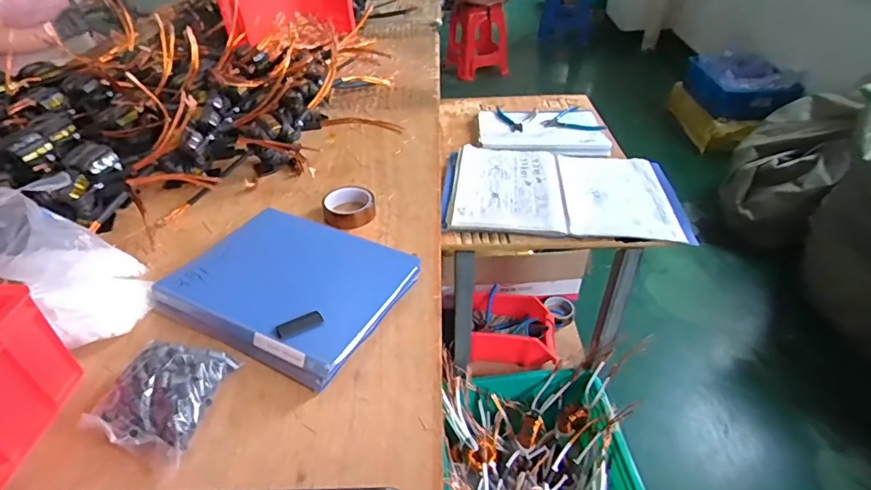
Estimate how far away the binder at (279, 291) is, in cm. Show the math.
Edge pixels: (158, 281), (337, 373)
Actual size ≈ 29.8 cm
Size in pixels = √((337 − 158)² + (373 − 281)²) = 201 px
Focal length ≈ 490 px
Distance = focal length × actual size ÷ size in pixels = 490 × 29.8 ÷ 201 = 72.6 cm
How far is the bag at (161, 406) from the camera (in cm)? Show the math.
Edge pixels: (226, 353), (155, 467)
Actual size ≈ 15.5 cm
Size in pixels = √((226 − 155)² + (467 − 353)²) = 134 px
Distance = focal length × actual size ÷ size in pixels = 490 × 15.5 ÷ 134 = 56.7 cm
